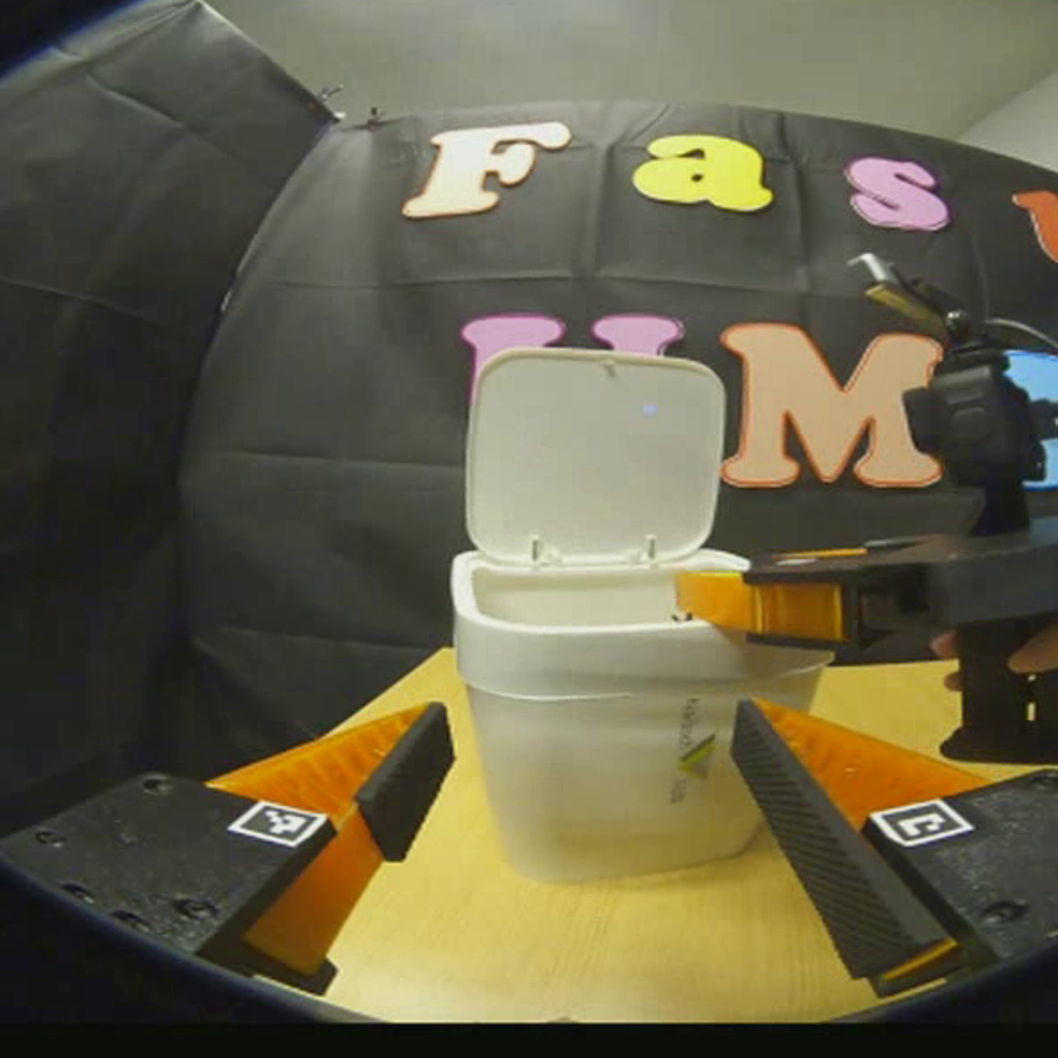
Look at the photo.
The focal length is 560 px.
Query: Hey, how wide's the white lid?
(a) 19.9 centimeters (b) 32.8 centimeters
Result: (a)
Query: What's the depth to the white lid?
(a) 41.9 centimeters (b) 19.9 centimeters
Result: (a)
